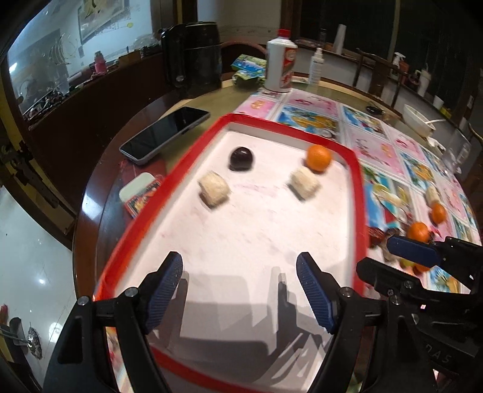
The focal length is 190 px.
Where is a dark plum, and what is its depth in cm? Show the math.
Location: (240, 158)
Opposite edges: (230, 158), (253, 160)
Size in pixels = √((253 - 230)² + (160 - 158)²) = 23 px
Physical size ≈ 2.7 cm
Depth = focal length × physical size / size in pixels = 190 × 2.7 / 23 = 22.3 cm
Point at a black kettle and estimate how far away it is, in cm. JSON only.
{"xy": [195, 57], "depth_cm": 38.0}
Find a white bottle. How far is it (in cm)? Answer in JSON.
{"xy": [278, 64], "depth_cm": 36.1}
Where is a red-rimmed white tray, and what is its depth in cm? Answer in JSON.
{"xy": [141, 223], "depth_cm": 15.3}
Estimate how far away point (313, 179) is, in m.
0.187
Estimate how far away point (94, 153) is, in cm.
85.8
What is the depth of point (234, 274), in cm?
15.2
